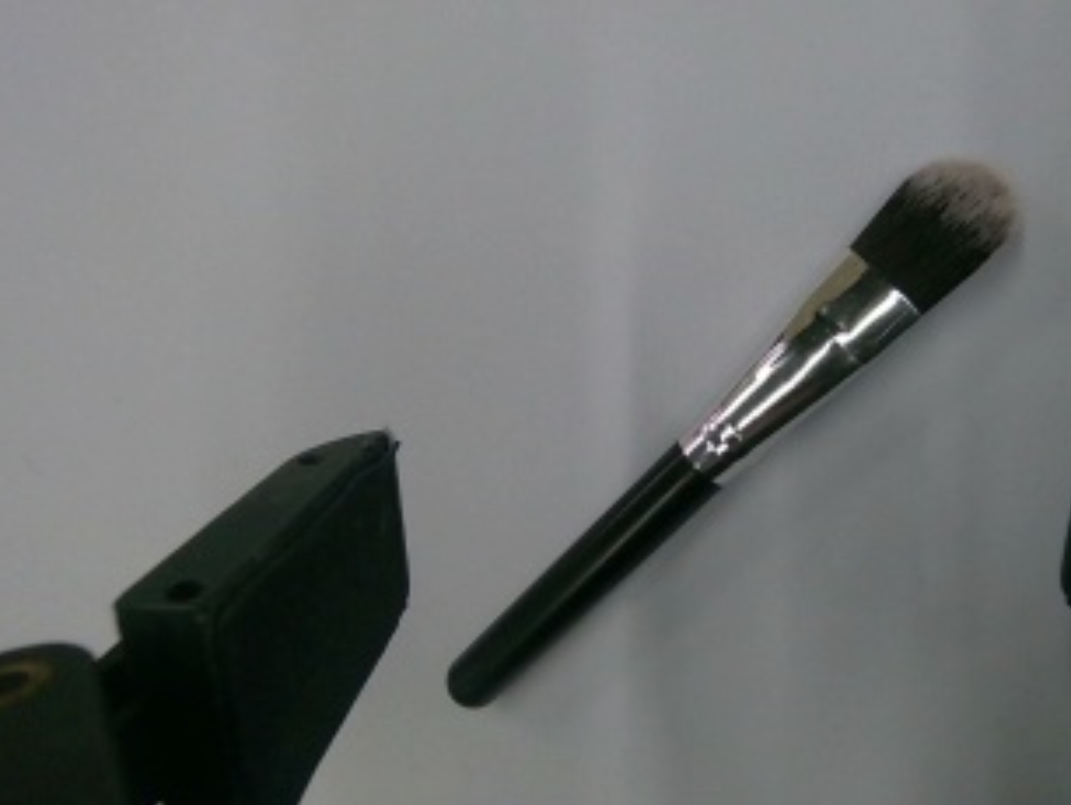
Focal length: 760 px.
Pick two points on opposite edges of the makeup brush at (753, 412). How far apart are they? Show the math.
True size ≈ 14.3 cm
Edge pixels: (462, 704), (994, 172)
Size in the image = √((994 − 462)² + (704 − 172)²) = 752 px
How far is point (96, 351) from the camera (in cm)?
20.3
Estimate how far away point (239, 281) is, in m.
0.184
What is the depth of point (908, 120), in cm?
13.0
